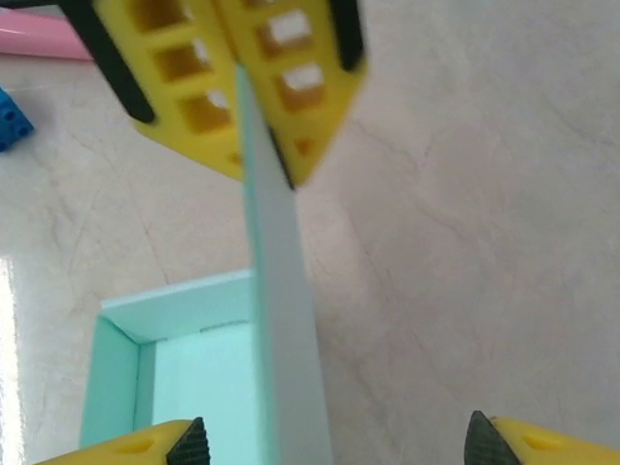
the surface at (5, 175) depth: 32.5 cm
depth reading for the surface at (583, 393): 28.0 cm
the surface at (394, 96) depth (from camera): 36.4 cm
